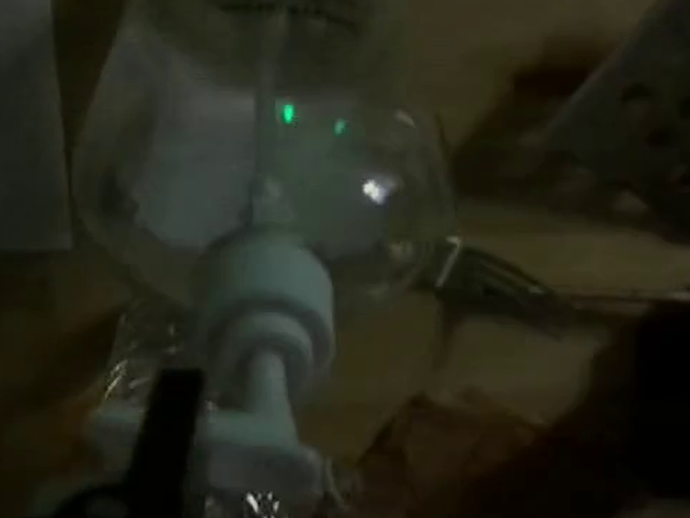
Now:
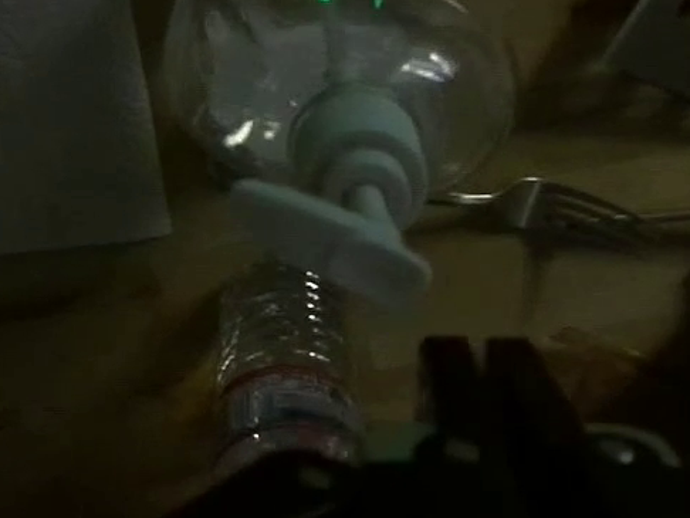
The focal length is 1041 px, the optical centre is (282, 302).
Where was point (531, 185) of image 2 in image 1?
[452, 246]
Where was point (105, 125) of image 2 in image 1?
[12, 131]
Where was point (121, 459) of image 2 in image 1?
out of view
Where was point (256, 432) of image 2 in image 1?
hidden
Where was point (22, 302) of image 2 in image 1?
out of view
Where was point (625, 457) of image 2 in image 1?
on the gripper
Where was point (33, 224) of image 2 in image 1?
out of view
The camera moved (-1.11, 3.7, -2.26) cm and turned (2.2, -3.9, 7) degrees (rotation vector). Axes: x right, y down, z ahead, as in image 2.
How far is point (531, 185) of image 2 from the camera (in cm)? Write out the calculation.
Match in image 1: (452, 246)
Lens distortion: small
Corrected for the turn = (452, 246) rotated by (-2.2, 3.9, -7) degrees = (519, 261)
Shift in y = 261 − 185 = 76 px
Pixels from centre = 261 − 302 = -41 px
Depth = (focal length × move down − pixels from centre × move ahead) / shift = (1041 × 3.7 − (-41) × (-2.26)) / 76 = (3851.7 − 92.66) / 76 = 3759.04 / 76 = 49.5 cm
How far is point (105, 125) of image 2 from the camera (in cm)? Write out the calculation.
Match in image 1: (12, 131)
Lens distortion: small
Corrected for the turn = (12, 131) rotated by (-2.2, 3.9, -7) degrees = (71, 203)
Shift in y = 203 − 125 = 78 px
Pixels from centre = 203 − 302 = -99 px
Depth = (focal length × move down − pixels from centre × move ahead) / shift = (1041 × 3.7 − (-99) × (-2.26)) / 78 = (3851.7 − 223.74) / 78 = 3627.96 / 78 = 46.5 cm
